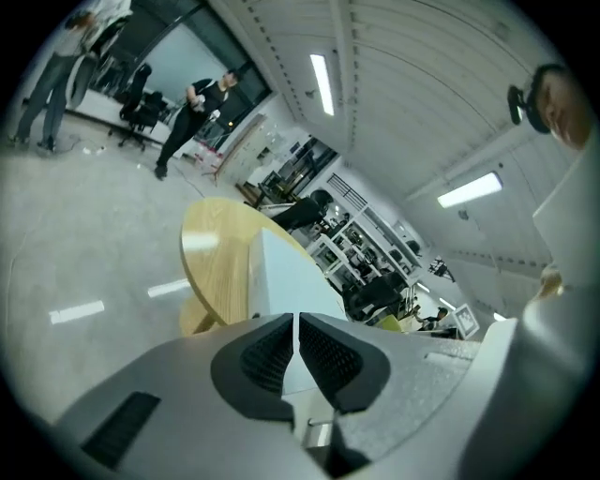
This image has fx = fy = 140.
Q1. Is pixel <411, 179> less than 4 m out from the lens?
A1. yes

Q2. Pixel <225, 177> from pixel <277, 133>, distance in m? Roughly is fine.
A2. 1.8 m

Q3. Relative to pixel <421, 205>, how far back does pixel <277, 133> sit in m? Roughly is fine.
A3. 0.4 m

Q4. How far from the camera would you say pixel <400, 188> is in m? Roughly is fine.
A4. 3.1 m

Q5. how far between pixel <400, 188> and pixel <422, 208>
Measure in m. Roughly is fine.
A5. 0.8 m

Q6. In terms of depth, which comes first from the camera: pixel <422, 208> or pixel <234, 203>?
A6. pixel <234, 203>

